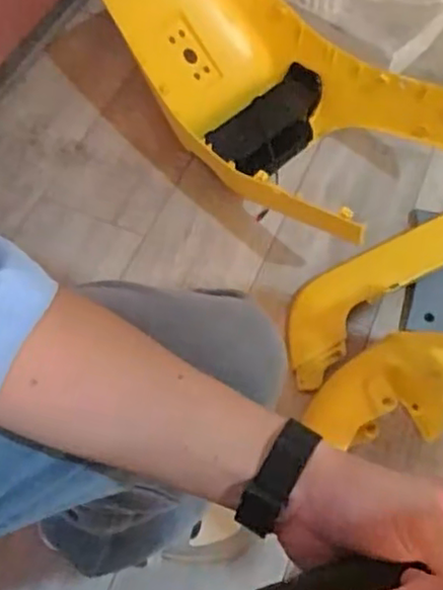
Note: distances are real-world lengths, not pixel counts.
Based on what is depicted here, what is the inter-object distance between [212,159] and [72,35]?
0.475 metres

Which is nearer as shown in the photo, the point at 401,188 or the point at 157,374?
the point at 157,374

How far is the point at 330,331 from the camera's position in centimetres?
102.1

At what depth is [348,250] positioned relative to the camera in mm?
1064

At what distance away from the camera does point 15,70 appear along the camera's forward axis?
1229 millimetres

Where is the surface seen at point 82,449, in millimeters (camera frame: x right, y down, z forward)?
(-80, 89, 391)

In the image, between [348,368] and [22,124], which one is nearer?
[348,368]

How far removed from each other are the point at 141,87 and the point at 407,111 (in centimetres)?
47.0

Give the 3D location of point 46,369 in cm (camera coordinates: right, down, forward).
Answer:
(-10.0, 4.2, 38.2)

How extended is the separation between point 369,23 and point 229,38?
1.071 ft

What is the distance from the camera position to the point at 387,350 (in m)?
0.926

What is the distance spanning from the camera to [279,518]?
35.4 cm

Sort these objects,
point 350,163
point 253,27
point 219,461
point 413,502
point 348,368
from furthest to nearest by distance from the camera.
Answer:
point 350,163 → point 253,27 → point 348,368 → point 219,461 → point 413,502

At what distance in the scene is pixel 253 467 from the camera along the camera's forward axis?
361 millimetres

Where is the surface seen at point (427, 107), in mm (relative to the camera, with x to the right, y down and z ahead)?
(325, -296, 1030)

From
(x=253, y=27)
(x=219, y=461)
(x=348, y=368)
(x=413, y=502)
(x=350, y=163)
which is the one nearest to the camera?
(x=413, y=502)

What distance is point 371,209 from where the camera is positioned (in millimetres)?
1158

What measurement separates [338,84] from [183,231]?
0.370 metres

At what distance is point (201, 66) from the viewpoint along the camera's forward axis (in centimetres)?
114.9

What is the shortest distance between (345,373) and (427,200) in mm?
407

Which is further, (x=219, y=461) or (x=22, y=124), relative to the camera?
(x=22, y=124)

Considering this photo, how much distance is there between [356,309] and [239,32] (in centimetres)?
50.6

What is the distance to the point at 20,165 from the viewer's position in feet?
3.729
